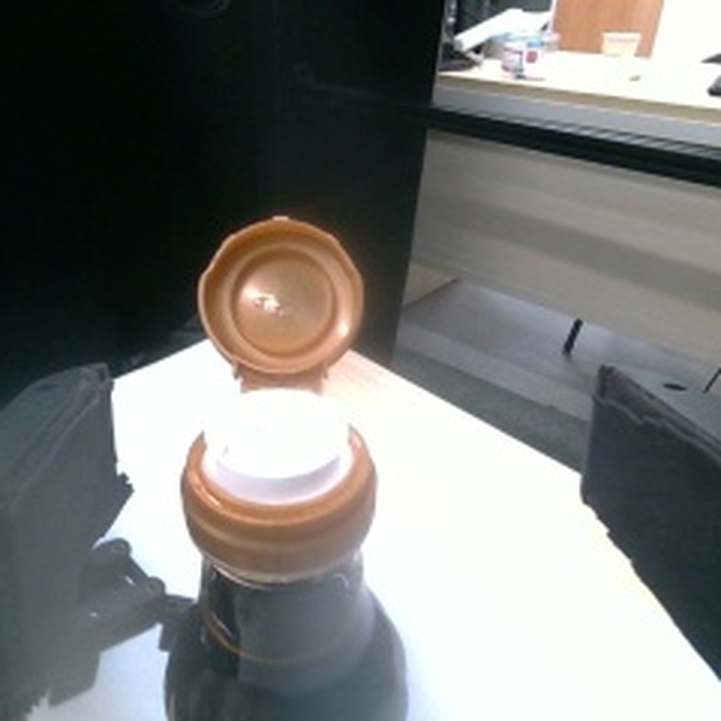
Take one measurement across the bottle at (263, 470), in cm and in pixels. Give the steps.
Physical size ≈ 3.8 cm
Edge pixels: (184, 470), (374, 470)
Apparent size = 374 - 184 = 190 px
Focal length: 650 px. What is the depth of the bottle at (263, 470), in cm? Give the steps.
Depth = focal length * physical size / apparent size = 650 * 3.8 / 190 = 13.0 cm
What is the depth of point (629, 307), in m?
1.40
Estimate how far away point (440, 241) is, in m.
1.71
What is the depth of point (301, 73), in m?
1.37
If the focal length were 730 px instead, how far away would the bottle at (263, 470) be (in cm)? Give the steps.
Depth = focal length * physical size / apparent size = 730 * 3.8 / 190 = 14.6 cm
